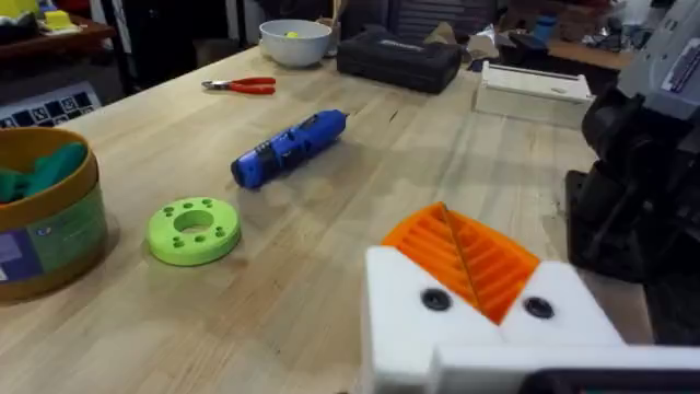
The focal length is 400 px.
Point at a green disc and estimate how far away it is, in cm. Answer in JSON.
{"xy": [193, 226], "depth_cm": 41.8}
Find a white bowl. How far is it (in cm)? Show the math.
Pixel: (300, 50)
Opposite edges: (261, 43), (328, 43)
Size in pixels = 328 − 261 = 67 px
Real size ≈ 13.7 cm
Depth = focal length × real size ÷ size in pixels = 400 × 13.7 ÷ 67 = 81.8 cm
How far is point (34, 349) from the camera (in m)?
0.300
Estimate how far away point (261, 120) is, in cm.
64.0
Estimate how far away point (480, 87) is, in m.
0.714
